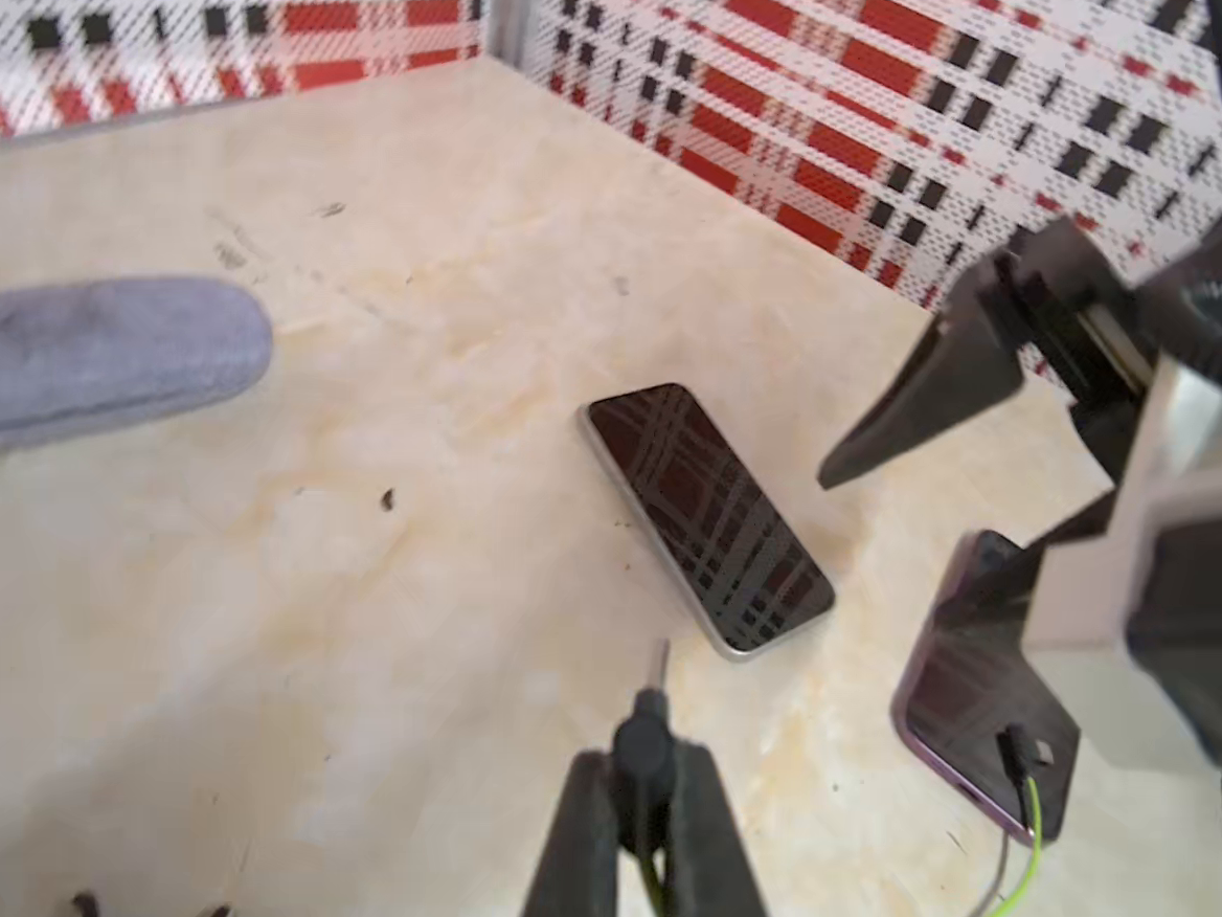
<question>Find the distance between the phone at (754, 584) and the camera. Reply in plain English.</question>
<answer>The phone at (754, 584) sits 33.0 centimetres from the camera.</answer>
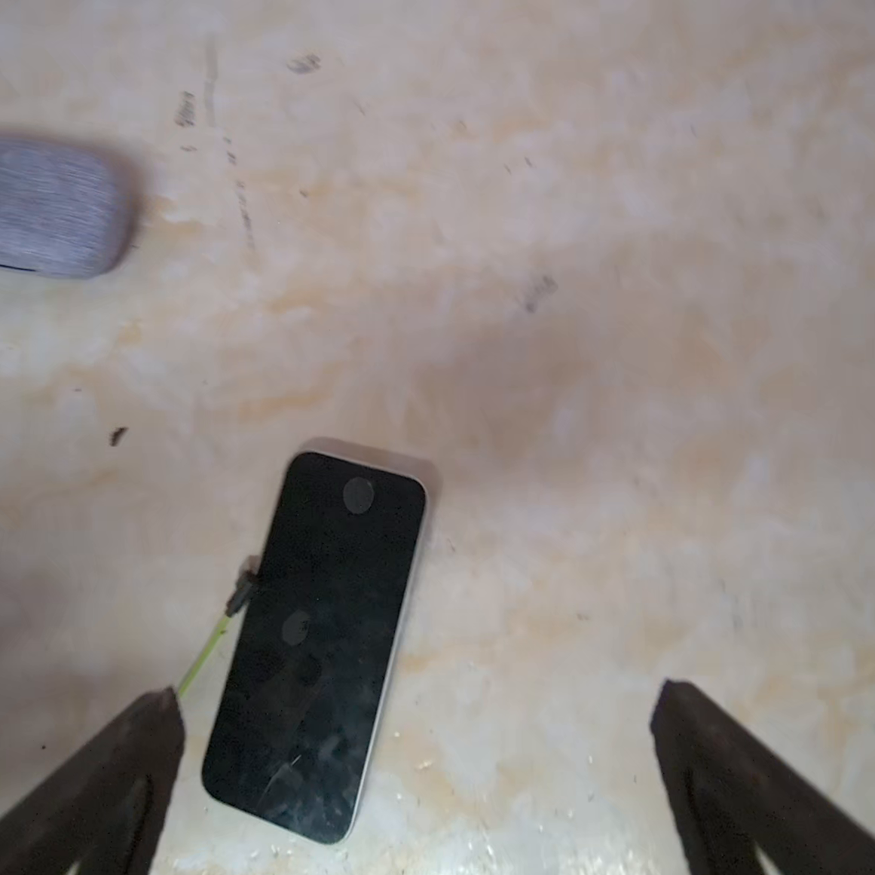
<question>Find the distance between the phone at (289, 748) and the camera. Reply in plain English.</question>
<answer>The phone at (289, 748) sits 22.0 centimetres from the camera.</answer>
